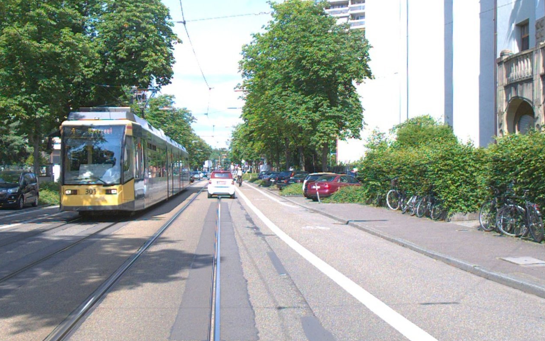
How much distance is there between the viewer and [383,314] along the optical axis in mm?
7639

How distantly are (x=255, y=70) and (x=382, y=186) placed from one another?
32.1m

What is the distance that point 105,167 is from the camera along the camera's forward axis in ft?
69.1

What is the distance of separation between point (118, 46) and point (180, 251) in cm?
3181

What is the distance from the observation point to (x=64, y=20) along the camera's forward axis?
35.1 m

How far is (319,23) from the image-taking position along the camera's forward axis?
158 feet

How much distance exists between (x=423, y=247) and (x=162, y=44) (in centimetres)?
3348

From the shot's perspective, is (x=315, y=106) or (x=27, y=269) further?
(x=315, y=106)

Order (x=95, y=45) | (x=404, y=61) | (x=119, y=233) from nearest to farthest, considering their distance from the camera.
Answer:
(x=119, y=233) < (x=95, y=45) < (x=404, y=61)

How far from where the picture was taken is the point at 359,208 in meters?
28.3

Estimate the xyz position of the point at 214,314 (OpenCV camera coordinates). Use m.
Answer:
(-0.63, 1.49, 7.56)

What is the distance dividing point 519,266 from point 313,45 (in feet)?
114

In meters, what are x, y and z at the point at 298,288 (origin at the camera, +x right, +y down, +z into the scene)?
(0.34, 1.49, 9.36)

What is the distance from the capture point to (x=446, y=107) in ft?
151

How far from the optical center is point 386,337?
6586 millimetres

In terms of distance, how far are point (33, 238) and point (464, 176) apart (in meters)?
11.9

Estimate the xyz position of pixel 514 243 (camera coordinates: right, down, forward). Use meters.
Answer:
(4.79, 1.39, 14.15)

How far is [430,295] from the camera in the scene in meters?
8.78

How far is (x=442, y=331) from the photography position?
6820 mm

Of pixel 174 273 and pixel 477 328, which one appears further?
pixel 174 273

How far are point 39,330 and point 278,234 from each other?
11.0 metres

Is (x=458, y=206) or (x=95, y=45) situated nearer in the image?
(x=458, y=206)

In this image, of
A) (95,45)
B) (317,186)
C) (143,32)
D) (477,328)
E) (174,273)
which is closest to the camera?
(477,328)
